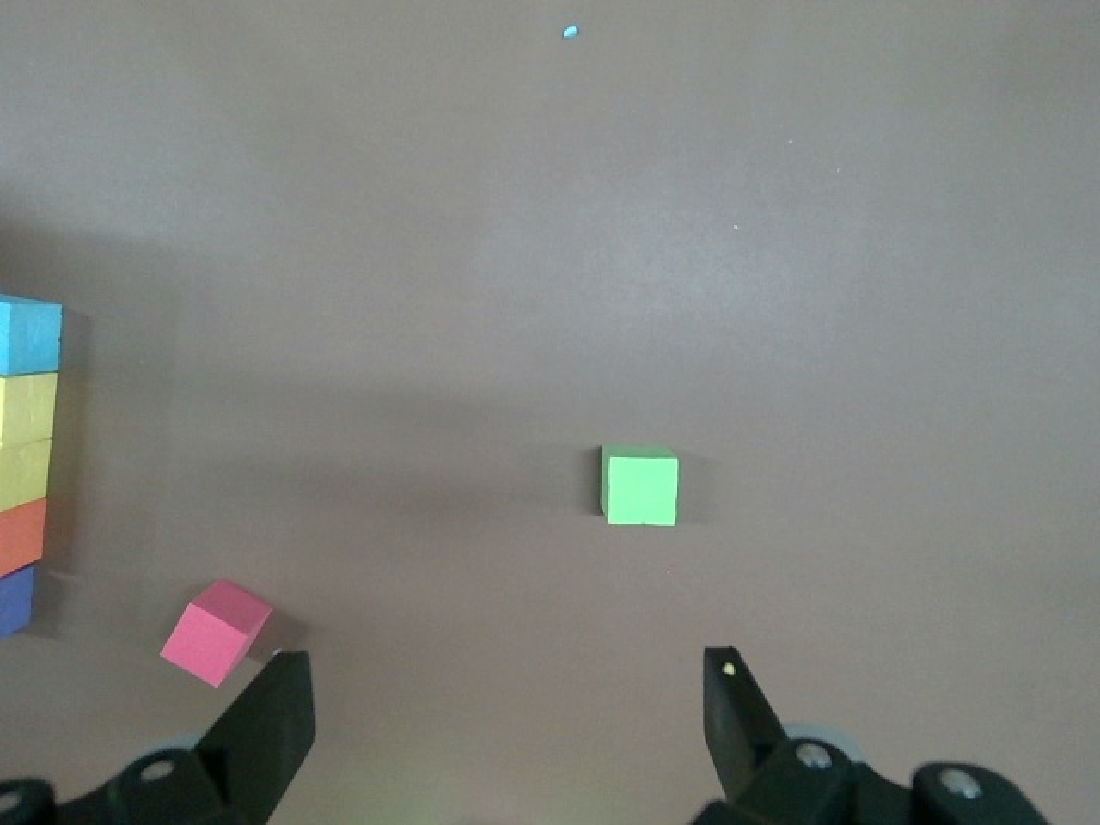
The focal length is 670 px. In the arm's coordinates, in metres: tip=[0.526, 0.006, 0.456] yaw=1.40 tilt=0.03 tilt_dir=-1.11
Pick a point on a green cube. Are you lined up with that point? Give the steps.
Green cube: pixel (640, 485)
Going straight down, the gripper lands at: (551, 412)
Error right in the image ≈ 0.077 m
Error up in the image ≈ -0.056 m
Image right, in the arm's axes = (cos(yaw), sin(yaw)) = (cos(1.40), sin(1.40)) = (0.170, 0.985)
Image up, in the arm's axes = (-sin(yaw), cos(yaw)) = (-0.985, 0.170)
Move = error right × image right + error up × image up = 0.077 × (0.170, 0.985) + (-0.056) × (-0.985, 0.170) = (0.068, 0.066) m
Target = tip + move = (0.526, 0.006) + (0.068, 0.066) = (0.594, 0.072) m
Distance to move = √(0.068² + 0.066²) = 0.095 m
Lined up (within 0.02 m)? 0.095 ≥ 0.02, so no
